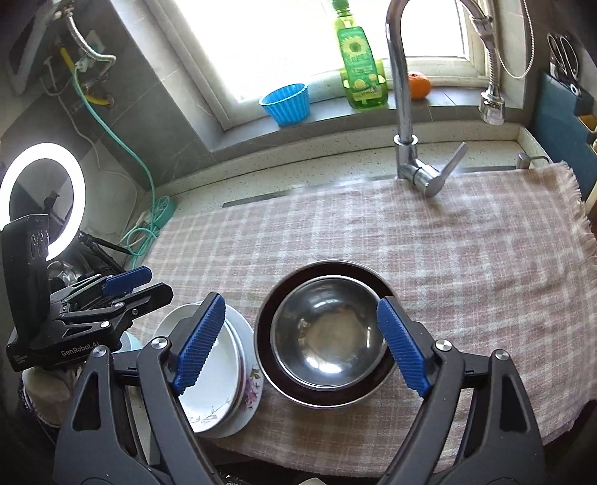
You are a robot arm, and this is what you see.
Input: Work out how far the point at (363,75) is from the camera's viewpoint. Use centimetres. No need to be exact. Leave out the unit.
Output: 35
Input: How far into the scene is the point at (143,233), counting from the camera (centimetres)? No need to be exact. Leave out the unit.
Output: 58
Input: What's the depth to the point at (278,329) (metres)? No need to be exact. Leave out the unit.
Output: 0.21
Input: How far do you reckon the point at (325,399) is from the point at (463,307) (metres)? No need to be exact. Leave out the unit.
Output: 0.19
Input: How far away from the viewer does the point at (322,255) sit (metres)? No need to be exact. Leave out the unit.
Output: 0.32
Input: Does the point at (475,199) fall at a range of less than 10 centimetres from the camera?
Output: Nope
